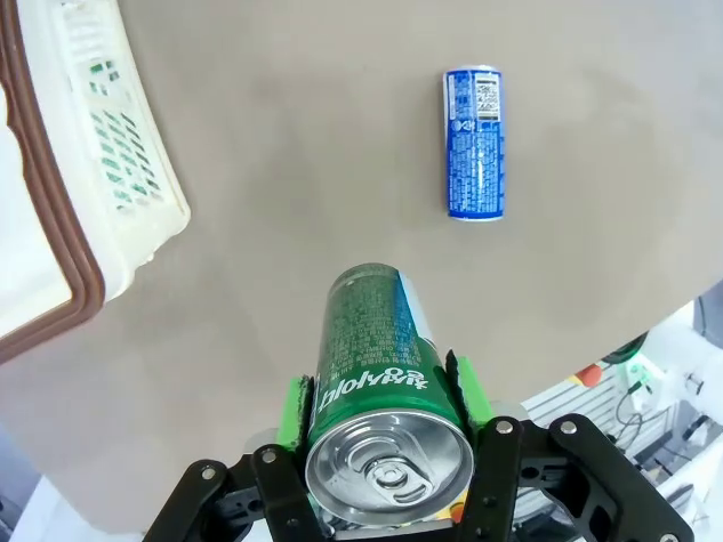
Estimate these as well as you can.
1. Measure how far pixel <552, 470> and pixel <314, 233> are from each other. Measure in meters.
roughly 0.309 meters
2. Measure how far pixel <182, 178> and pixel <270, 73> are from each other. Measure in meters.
roughly 0.120 meters
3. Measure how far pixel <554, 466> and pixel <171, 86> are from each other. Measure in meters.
roughly 0.374 meters
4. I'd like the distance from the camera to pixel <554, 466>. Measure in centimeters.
roughly 9.3 centimeters
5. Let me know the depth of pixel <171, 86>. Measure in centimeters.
roughly 31.2 centimeters
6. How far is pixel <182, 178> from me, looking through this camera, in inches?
roughly 13.3 inches
